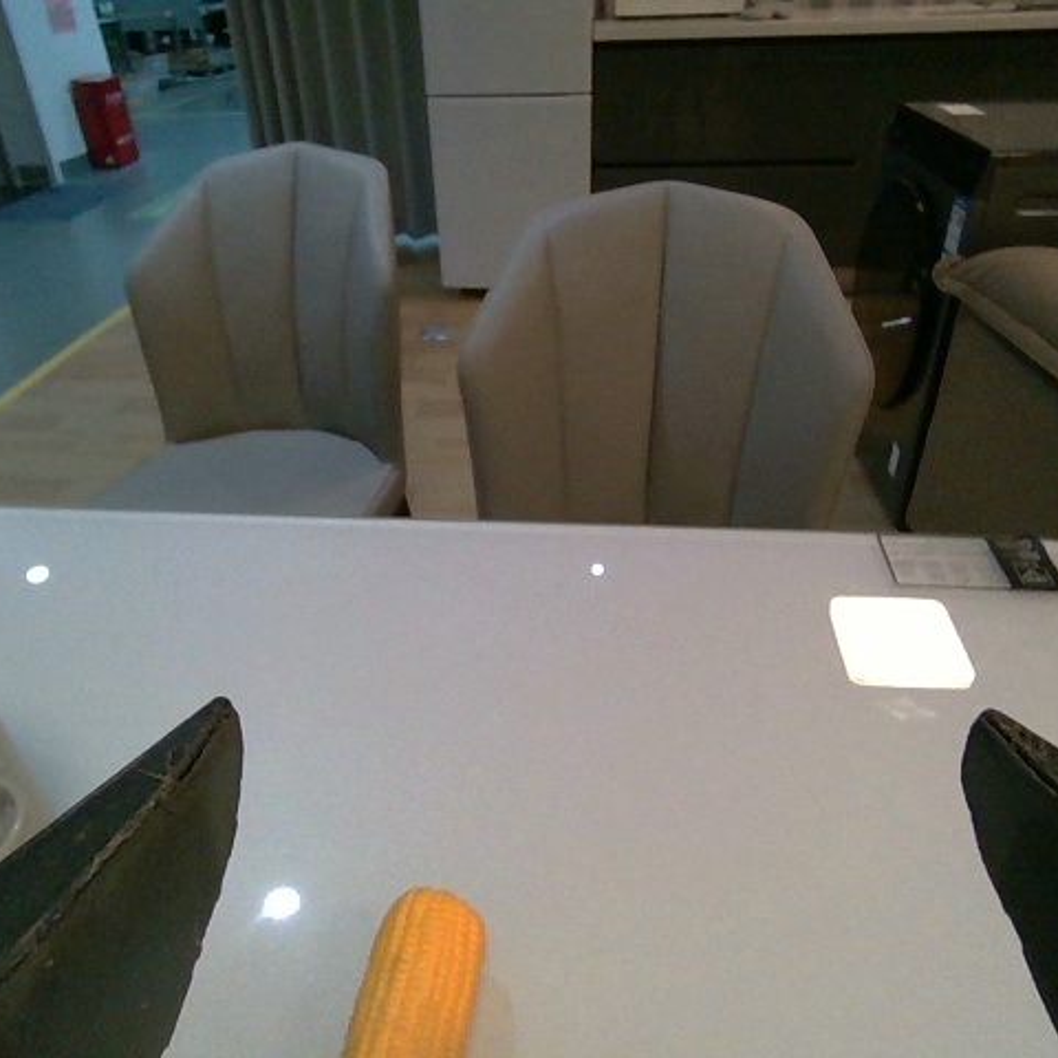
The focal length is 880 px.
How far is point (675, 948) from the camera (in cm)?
45.5
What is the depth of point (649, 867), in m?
0.50
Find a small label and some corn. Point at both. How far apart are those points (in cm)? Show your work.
Small label: pixel (970, 560), depth ≈ 75.6 cm
Corn: pixel (415, 977), depth ≈ 37.5 cm
Difference across the image ≈ 46.3 cm
Depth difference = 75.6 − 37.5 = 38.1 cm
Total distance = √(difference across the image² + depth difference²) = √(46.3² + 38.1²) = 60.0 cm
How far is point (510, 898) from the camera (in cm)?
47.9
